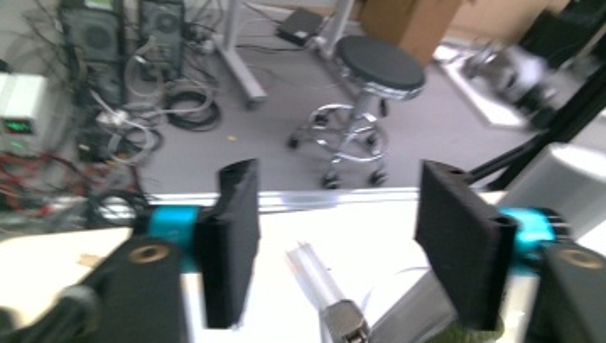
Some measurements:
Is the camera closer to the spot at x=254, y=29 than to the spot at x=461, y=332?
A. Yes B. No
B
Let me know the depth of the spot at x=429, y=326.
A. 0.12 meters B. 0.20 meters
A
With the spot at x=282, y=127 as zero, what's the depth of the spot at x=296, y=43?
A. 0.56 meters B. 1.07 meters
A
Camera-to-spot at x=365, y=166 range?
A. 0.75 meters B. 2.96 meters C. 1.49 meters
C
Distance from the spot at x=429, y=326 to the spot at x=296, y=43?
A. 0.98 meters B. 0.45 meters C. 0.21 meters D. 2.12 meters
D
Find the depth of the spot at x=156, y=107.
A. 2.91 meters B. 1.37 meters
B
